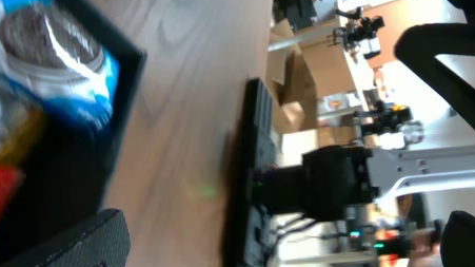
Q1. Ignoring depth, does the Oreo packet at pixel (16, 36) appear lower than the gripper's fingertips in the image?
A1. no

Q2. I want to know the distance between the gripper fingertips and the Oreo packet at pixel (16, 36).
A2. 0.131 m

